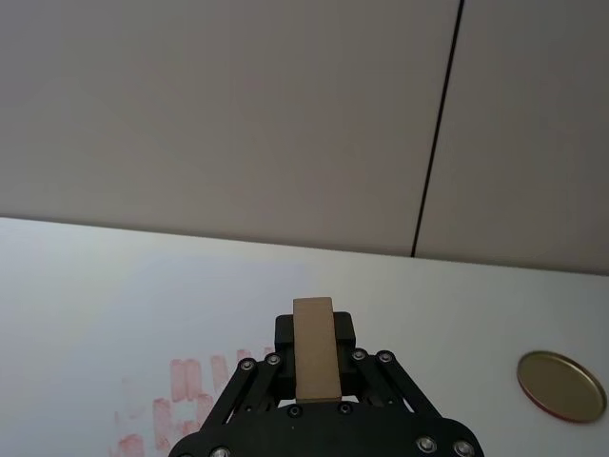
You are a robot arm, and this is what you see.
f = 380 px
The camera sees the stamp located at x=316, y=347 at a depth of 0.151 m.
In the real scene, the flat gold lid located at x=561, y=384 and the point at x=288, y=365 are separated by 0.302 m, point to point.
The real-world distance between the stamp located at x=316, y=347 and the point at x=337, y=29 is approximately 0.294 m.
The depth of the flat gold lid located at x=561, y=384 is 0.323 m.
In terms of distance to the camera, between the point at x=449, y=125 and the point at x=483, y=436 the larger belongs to the point at x=449, y=125.
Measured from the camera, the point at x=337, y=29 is 0.336 m away.
